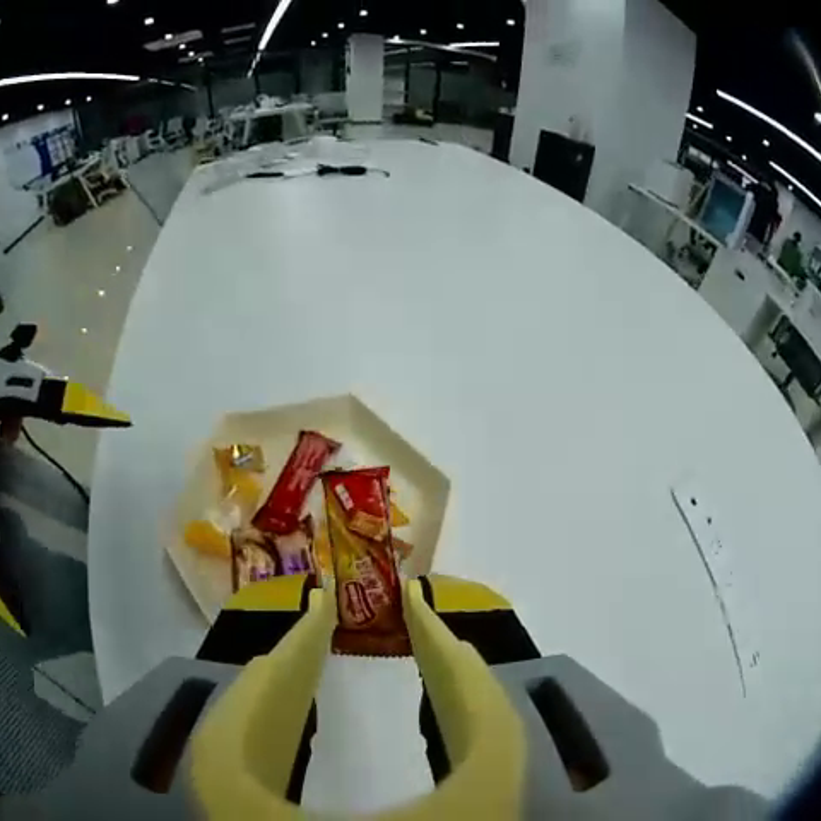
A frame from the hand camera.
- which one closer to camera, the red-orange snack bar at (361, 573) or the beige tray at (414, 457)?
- the red-orange snack bar
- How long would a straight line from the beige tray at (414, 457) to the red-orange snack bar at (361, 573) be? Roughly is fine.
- about 16cm
